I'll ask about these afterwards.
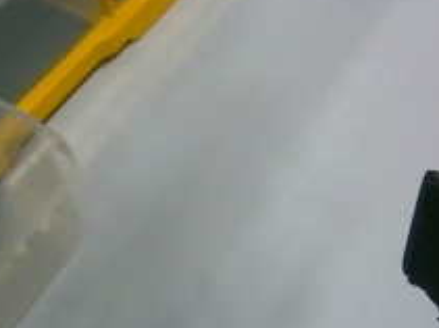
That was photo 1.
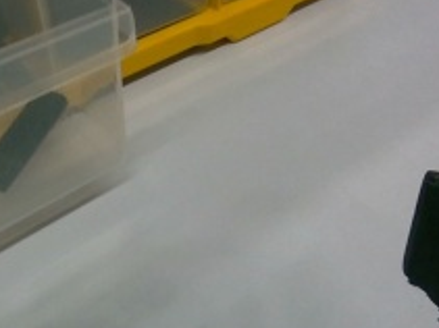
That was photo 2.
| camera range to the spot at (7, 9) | 19.3 centimetres |
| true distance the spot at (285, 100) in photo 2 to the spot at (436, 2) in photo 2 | 17.5 centimetres |
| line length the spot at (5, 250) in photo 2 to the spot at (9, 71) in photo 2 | 9.9 centimetres |
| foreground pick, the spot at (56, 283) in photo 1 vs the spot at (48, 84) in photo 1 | the spot at (56, 283) in photo 1 |
